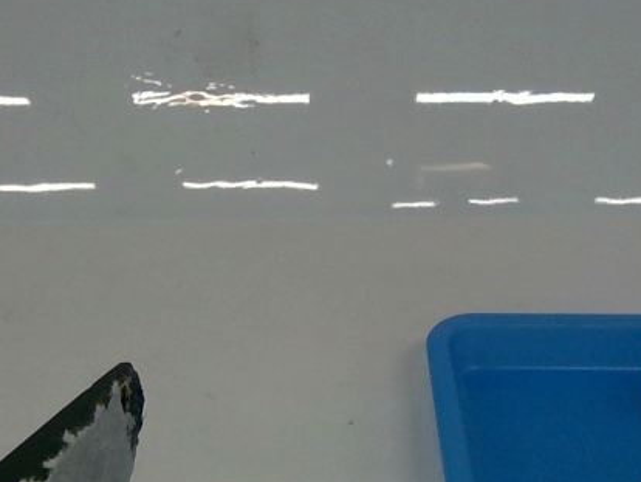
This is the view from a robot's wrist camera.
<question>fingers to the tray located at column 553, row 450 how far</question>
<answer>295 millimeters</answer>
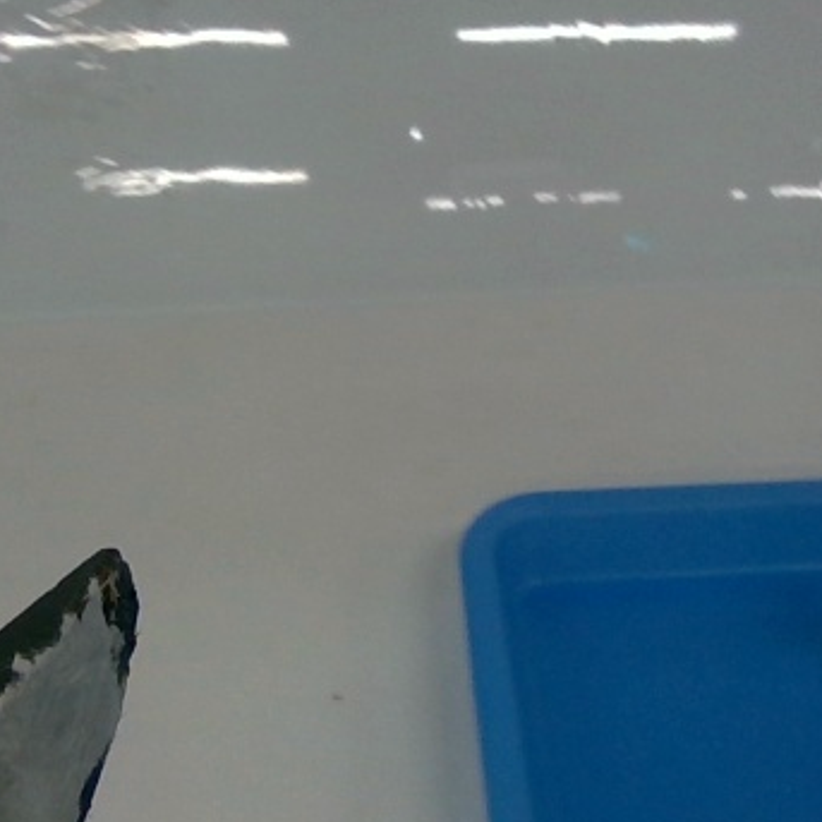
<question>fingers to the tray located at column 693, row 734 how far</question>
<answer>272 millimeters</answer>
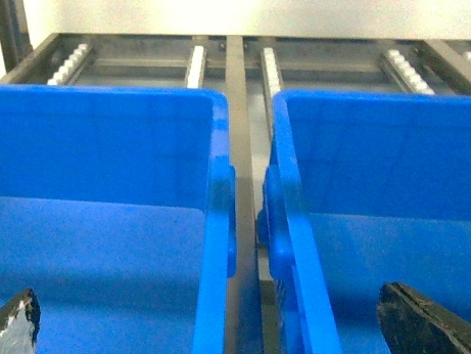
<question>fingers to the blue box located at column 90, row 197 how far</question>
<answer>445 millimeters</answer>
